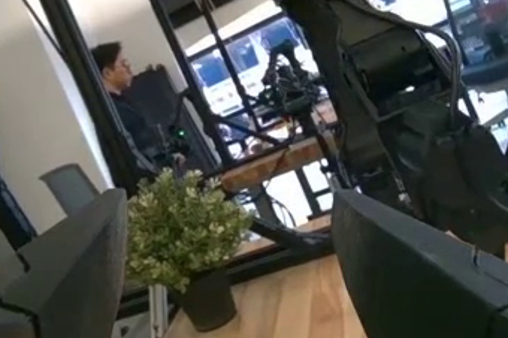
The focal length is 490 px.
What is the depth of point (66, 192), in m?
2.705
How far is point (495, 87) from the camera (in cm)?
354.6
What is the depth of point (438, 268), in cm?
7.1
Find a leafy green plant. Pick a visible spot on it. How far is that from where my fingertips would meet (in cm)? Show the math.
Where the fingertips would meet: pixel (242, 209), depth ≈ 10.9 cm
Leafy green plant: pixel (190, 225), depth ≈ 62.7 cm
Ahead = object depth - fingertip depth = 62.7 - 10.9 = 51.8 cm
Right of the fingertips ≈ -1.7 cm
Down from the fingertips ≈ 10.9 cm
Total distance = √(ahead² + right² + down²) = √(51.8² + (-1.7)² + 10.9²) = 53.0 cm
